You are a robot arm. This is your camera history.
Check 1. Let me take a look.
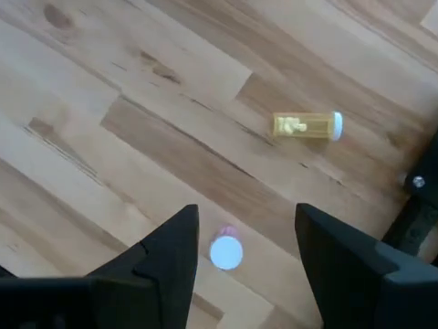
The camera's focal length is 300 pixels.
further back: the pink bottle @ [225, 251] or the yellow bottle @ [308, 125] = yellow bottle
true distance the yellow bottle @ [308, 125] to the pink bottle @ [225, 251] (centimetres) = 15
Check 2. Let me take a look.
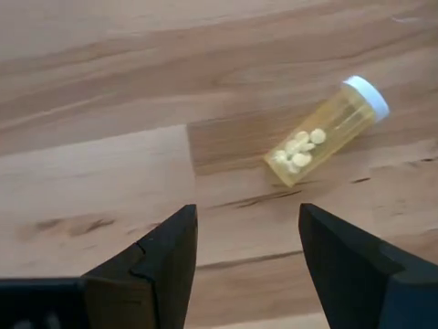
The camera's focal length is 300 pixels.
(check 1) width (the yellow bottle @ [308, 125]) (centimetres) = 3
